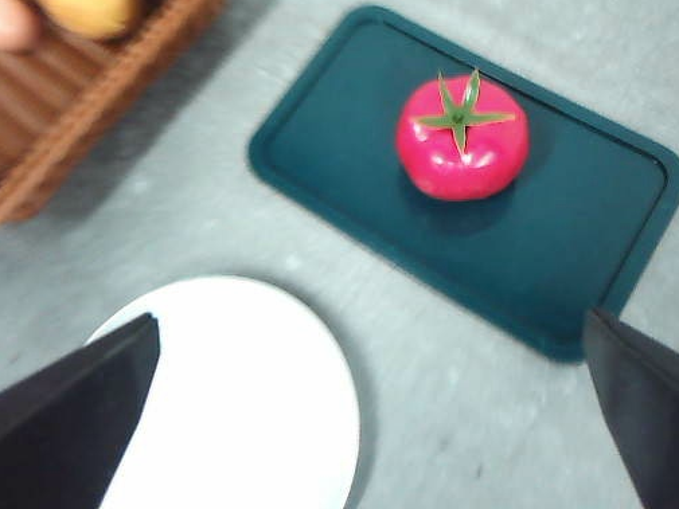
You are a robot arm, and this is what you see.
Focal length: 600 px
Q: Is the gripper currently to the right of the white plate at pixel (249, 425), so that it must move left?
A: yep
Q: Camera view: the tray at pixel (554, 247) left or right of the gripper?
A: right
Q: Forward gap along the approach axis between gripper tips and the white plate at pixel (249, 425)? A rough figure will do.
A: 18 centimeters
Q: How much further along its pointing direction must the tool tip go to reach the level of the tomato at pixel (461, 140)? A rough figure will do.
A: 23 centimeters
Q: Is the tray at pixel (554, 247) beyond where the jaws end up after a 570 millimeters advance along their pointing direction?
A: nope
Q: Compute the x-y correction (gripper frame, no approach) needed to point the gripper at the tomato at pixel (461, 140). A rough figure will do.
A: right by 5 centimeters, down by 3 centimeters
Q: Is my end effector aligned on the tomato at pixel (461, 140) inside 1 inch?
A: nope
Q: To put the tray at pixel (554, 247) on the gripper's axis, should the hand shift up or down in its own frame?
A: down
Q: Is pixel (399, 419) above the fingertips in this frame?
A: nope
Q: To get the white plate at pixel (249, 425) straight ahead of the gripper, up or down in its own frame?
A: down
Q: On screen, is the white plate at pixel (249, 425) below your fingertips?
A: yep
